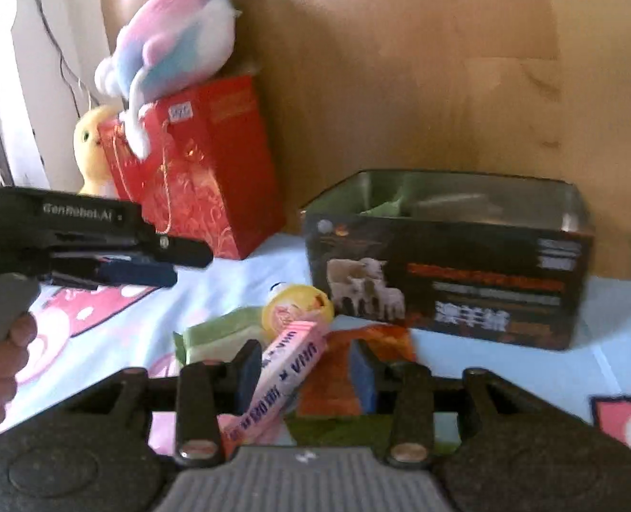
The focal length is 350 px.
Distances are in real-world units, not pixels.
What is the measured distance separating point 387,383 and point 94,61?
0.76 metres

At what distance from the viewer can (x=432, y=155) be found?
12.48 inches

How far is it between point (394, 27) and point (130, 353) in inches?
14.24

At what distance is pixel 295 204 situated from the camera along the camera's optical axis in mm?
432

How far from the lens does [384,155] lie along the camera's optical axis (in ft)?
1.13

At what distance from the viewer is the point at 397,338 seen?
0.23 m

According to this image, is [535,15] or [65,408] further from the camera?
[535,15]

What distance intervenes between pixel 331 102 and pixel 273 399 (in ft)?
0.94

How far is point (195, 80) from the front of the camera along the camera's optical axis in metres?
0.32

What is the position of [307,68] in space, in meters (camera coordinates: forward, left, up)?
(0.336, 0.007, 0.196)

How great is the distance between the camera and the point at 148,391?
0.253ft

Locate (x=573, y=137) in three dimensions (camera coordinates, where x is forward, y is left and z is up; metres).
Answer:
(0.231, -0.220, 0.101)

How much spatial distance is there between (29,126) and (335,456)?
785 mm

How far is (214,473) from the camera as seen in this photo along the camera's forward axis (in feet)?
0.16

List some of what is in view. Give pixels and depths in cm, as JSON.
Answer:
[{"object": "pastel plush", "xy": [175, 43], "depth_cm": 26.9}, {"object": "pink candy stick pack", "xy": [294, 358], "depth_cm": 20.5}, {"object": "yellow round snack", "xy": [299, 306], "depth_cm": 22.8}, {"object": "open black box", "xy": [456, 282], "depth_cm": 19.8}, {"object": "green packet", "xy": [218, 334], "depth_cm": 23.4}, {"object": "orange packet", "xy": [385, 337], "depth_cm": 23.2}]

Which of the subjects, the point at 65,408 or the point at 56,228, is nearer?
the point at 65,408

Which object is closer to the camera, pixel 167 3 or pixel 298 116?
pixel 167 3

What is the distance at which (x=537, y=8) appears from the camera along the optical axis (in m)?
0.18
